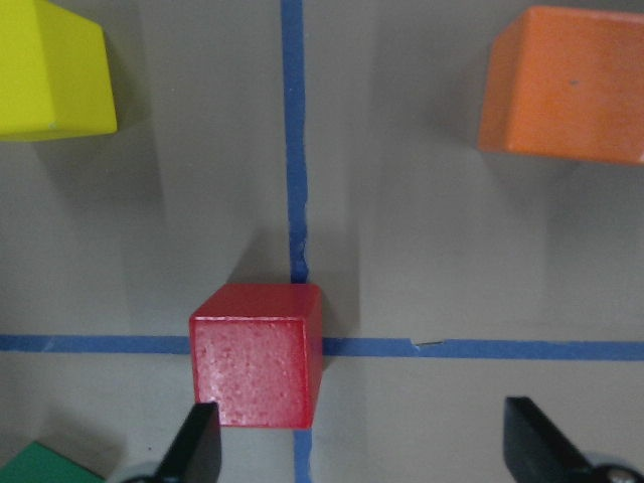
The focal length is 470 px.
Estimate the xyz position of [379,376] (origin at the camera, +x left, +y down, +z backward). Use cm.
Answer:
(-2.8, 6.9, -23.9)

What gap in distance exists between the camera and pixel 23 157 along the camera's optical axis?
0.767ft

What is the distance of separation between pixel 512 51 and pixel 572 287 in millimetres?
114

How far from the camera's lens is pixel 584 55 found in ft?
0.516

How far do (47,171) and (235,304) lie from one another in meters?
0.121

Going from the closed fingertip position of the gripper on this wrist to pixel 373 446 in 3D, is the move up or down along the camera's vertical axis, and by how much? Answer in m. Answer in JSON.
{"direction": "down", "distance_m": 0.050}

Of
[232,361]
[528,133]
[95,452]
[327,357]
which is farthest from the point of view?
[95,452]

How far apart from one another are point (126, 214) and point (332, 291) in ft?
0.361

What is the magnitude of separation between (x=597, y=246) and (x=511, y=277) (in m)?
0.041

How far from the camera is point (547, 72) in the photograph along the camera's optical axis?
0.160 m

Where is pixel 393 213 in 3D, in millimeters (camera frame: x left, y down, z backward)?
(-33, -13, -222)

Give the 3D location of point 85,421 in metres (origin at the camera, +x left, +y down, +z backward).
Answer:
(0.133, 0.100, -0.260)

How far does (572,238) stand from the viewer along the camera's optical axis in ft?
0.710

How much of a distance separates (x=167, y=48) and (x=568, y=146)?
0.575 feet

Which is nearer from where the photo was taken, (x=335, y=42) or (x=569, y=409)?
(x=335, y=42)

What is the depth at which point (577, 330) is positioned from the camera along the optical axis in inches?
8.83

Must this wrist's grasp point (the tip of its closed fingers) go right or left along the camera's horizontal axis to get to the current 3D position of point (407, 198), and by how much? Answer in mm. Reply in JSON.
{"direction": "right", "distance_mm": 27}

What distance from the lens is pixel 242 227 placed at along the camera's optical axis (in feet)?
0.757

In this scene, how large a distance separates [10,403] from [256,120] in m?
0.212

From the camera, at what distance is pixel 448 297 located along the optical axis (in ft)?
0.746

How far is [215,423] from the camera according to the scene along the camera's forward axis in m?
0.141

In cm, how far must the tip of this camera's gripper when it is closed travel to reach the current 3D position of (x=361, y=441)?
9.9

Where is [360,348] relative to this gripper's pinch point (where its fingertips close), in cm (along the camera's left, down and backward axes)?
(-0.7, -0.3, -7.7)

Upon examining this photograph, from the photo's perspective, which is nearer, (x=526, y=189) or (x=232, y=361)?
(x=232, y=361)

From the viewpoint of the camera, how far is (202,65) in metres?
0.217

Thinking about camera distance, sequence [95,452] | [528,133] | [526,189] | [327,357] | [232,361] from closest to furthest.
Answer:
[528,133] → [232,361] → [526,189] → [327,357] → [95,452]

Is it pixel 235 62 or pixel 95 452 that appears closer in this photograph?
pixel 235 62
